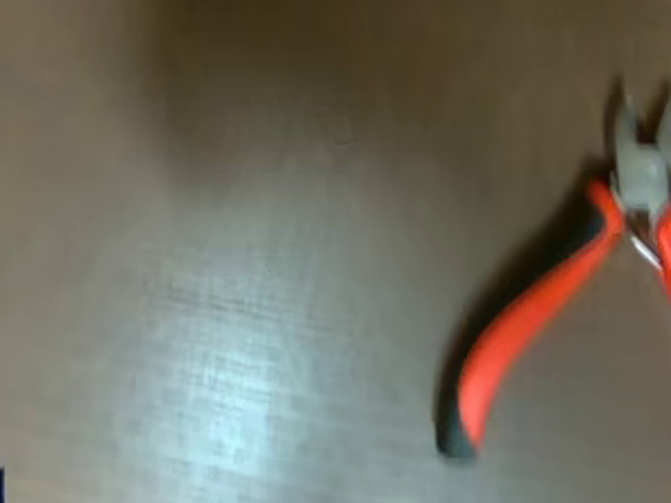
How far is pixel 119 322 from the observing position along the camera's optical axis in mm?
201

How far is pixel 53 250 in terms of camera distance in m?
0.196

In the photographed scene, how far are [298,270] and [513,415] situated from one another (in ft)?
0.239

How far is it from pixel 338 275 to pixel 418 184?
0.105 ft

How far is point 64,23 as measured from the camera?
183 mm

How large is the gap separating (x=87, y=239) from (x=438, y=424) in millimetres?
108

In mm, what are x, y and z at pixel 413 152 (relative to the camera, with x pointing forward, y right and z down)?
(191, 20, -26)

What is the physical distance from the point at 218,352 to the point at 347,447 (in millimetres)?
45

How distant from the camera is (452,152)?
0.626 ft

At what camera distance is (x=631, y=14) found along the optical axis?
183 millimetres

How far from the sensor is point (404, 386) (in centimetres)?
20.5

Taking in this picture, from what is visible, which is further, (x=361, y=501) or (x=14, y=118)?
(x=361, y=501)

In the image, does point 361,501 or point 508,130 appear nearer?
point 508,130

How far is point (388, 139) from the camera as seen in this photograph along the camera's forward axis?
19.0 centimetres

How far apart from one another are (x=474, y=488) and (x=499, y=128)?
10.2cm

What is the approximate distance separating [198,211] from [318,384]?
0.188ft

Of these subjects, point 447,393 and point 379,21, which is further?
point 447,393

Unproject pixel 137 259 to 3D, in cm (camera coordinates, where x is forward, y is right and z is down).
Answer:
(19.7, -5.2, 0.2)

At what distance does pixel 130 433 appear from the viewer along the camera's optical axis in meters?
0.208

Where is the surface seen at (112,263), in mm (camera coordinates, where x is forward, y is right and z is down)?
(197, -59, 3)

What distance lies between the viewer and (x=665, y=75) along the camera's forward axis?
0.187 meters
